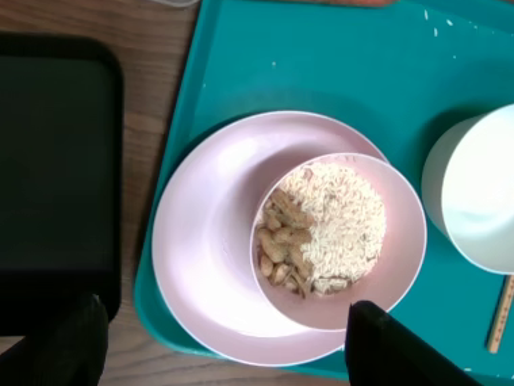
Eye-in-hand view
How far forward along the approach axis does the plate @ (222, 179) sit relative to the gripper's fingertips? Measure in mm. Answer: Roughly 200 mm.
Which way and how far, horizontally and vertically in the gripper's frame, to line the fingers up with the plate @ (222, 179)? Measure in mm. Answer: Shift 4 mm to the left and 73 mm down.
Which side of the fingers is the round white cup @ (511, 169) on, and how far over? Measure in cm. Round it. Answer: Probably 22 cm to the right.
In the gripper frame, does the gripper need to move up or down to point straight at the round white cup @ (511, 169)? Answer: Move down.
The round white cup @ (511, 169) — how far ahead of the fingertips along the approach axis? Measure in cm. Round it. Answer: 23 cm along the approach axis.
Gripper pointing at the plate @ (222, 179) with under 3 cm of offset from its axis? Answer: no
